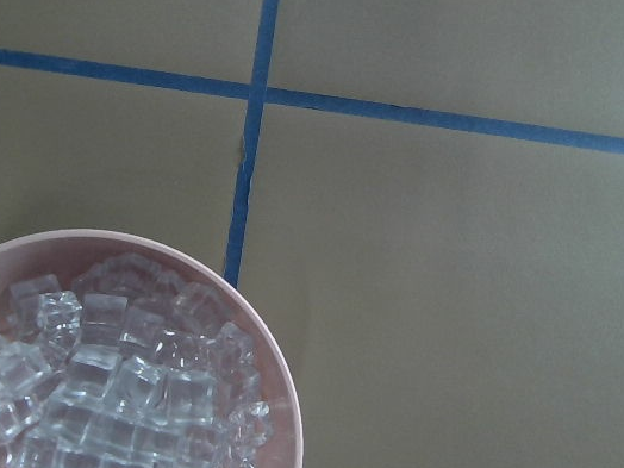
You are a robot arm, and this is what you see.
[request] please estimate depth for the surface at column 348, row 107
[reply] 353 mm
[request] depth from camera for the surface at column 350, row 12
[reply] 353 mm
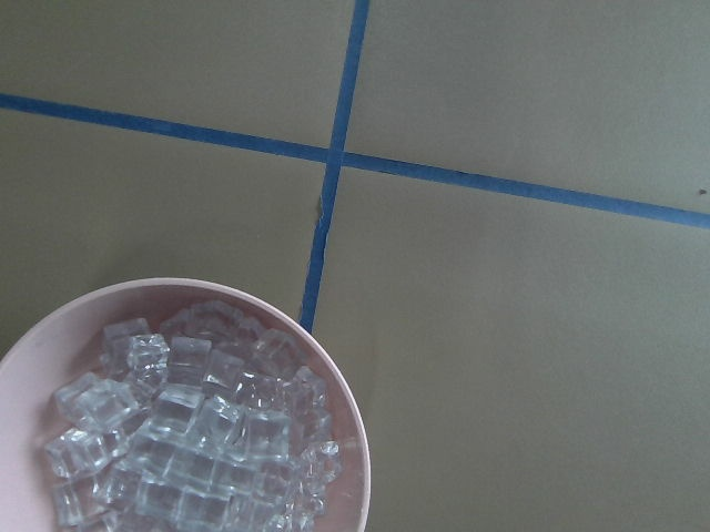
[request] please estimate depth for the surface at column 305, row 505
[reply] 302 mm
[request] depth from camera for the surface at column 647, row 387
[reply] 360 mm
